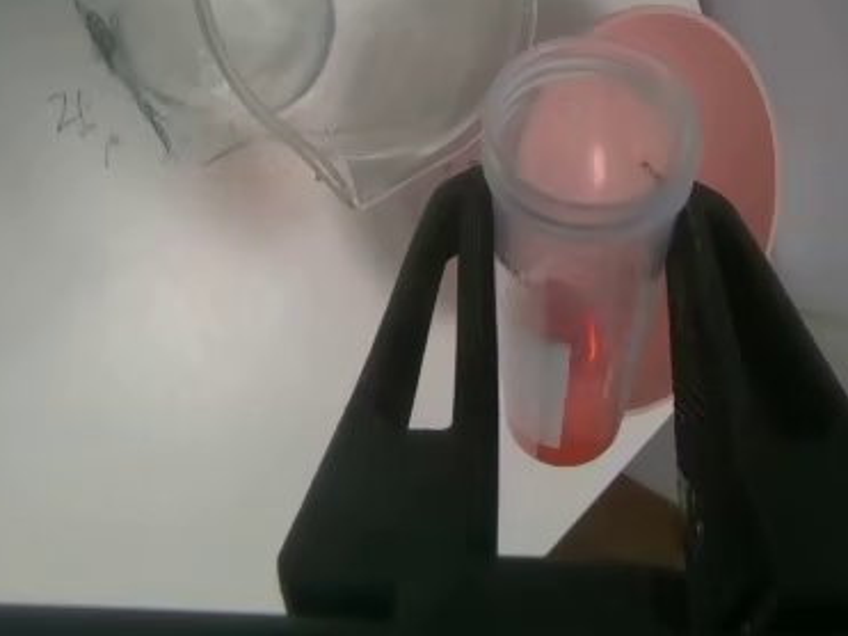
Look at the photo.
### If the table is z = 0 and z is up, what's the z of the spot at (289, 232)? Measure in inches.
0.0 inches.

